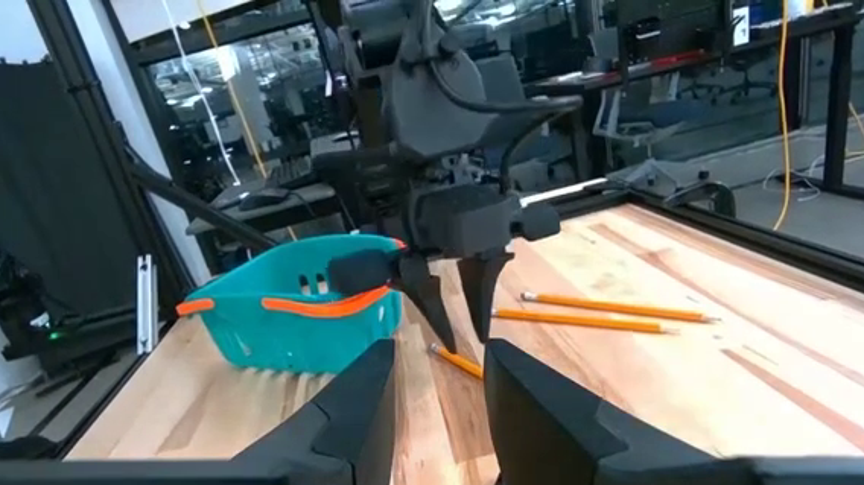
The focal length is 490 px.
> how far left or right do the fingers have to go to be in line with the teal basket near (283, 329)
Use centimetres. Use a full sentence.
I need to move sideways to line up with the teal basket, and the move is 11.8cm left.
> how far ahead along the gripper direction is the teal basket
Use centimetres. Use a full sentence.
Looking down the gripper's axis, the fingertips are behind the teal basket by 32.7cm.
